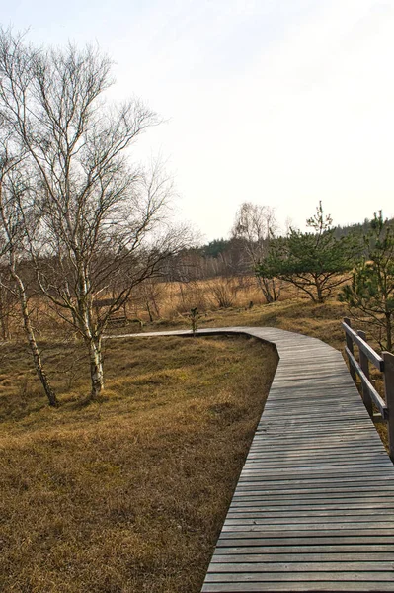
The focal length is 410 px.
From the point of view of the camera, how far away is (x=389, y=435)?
4.66m

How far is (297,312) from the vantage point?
65.7 ft

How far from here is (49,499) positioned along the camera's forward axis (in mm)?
5020

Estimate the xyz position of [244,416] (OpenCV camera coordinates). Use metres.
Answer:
(0.86, 2.18, 7.36)

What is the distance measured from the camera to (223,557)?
122 inches

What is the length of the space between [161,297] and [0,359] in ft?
69.6

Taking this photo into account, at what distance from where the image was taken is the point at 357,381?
27.2 feet

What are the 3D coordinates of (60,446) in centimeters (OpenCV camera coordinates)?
(-230, 253, 686)

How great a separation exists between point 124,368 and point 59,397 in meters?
3.52

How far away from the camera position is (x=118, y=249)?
11.7m

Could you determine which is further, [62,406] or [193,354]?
[193,354]

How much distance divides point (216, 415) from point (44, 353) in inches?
658

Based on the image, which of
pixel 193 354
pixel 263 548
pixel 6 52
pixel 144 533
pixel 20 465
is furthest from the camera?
pixel 193 354

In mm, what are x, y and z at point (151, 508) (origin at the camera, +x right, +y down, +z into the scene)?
(-508, 2369, 4539)

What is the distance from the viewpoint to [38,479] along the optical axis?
5625 millimetres

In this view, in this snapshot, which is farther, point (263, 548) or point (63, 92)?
point (63, 92)

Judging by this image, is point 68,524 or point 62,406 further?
point 62,406

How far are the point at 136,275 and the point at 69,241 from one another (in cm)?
212

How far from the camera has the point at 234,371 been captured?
468 inches

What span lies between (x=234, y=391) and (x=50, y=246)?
24.0 feet

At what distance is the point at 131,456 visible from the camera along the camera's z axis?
6.12 meters

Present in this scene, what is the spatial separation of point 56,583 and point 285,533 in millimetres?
1999

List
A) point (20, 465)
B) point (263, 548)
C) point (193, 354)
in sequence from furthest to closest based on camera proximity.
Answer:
point (193, 354) > point (20, 465) > point (263, 548)
